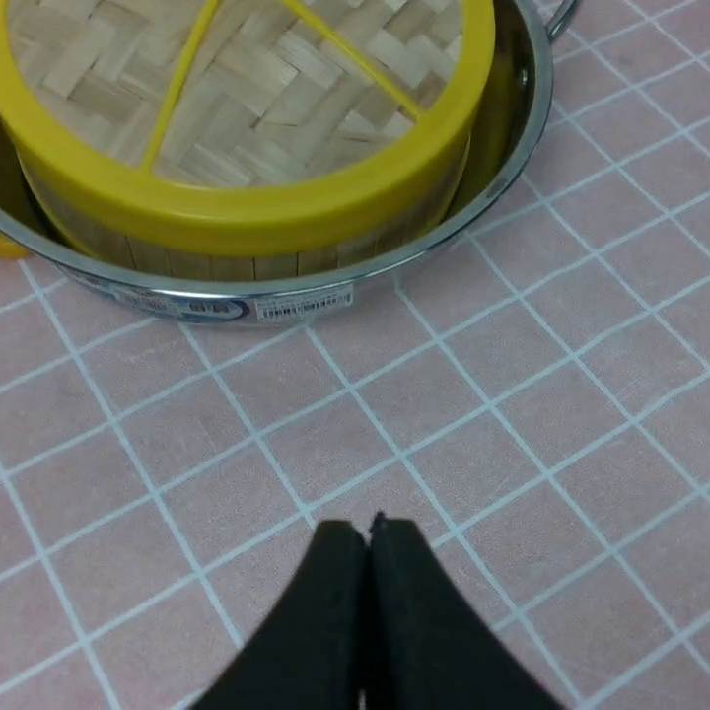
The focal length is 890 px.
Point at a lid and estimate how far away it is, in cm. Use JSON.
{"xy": [228, 119], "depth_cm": 32.9}
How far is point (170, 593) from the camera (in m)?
0.33
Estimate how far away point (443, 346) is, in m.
0.39
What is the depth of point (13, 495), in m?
0.35
